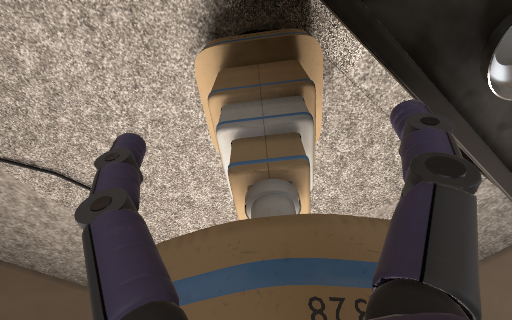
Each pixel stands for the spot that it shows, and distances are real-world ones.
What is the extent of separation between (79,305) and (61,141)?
157.6 centimetres

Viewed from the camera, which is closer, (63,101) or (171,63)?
(171,63)

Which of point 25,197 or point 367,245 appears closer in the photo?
point 367,245

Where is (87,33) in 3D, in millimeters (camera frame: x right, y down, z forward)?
(-724, -543, 1071)

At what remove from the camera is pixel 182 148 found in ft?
4.615

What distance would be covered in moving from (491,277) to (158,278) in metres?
2.823

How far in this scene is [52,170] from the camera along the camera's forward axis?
1.493m

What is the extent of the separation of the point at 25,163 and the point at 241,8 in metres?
1.507

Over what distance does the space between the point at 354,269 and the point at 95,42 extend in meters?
1.309

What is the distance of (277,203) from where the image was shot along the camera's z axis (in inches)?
19.71

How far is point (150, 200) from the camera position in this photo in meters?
1.643

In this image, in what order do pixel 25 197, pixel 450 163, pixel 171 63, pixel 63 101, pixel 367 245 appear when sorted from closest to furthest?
pixel 450 163
pixel 367 245
pixel 171 63
pixel 63 101
pixel 25 197

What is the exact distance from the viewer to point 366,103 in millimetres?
1270

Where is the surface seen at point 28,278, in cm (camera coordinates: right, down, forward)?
(-183.9, 95.8, 201.6)

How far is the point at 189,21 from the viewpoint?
105.1 centimetres

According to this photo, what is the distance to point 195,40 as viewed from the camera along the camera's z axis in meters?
1.093

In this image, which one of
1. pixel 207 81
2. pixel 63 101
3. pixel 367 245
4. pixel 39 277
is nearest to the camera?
pixel 367 245

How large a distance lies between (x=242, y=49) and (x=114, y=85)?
27.04 inches

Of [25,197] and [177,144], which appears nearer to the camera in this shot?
[177,144]

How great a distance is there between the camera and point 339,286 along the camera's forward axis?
296 mm

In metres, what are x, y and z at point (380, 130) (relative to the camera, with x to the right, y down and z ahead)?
(0.679, -0.161, 1.359)

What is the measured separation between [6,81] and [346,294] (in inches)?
65.06

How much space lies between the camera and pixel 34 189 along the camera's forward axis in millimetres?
1575
